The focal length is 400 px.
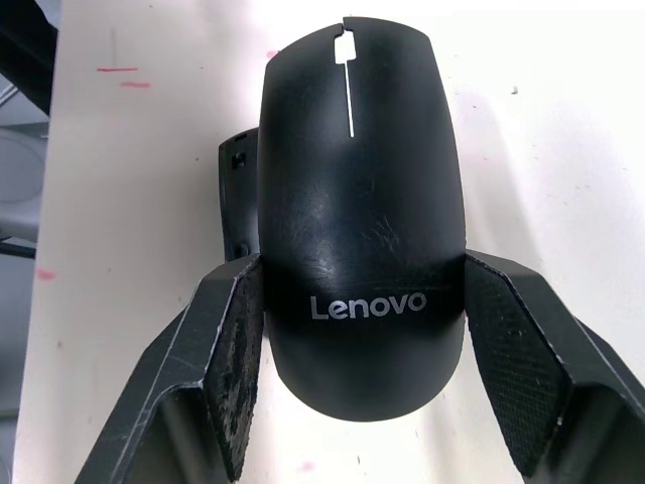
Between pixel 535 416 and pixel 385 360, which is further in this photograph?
pixel 385 360

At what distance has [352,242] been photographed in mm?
88

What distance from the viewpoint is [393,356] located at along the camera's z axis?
0.09 metres

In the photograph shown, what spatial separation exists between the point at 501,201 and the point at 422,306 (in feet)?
0.48

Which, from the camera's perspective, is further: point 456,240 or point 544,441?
point 456,240

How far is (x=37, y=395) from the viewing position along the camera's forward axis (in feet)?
0.56

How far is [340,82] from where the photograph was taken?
98 millimetres

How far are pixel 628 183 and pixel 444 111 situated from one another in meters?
0.17

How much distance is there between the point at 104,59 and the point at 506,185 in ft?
0.75

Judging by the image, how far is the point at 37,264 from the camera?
0.19 meters

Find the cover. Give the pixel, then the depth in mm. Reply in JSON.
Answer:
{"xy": [353, 202], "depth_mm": 90}

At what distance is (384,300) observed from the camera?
0.282 feet

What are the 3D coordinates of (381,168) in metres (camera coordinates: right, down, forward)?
(0.014, -0.016, 0.092)

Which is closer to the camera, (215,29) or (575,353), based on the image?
(575,353)

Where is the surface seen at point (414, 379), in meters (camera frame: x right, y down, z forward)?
(0.021, 0.032, 0.090)

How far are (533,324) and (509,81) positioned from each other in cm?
21.1

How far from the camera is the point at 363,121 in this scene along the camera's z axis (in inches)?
3.72

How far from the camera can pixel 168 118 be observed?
209 millimetres
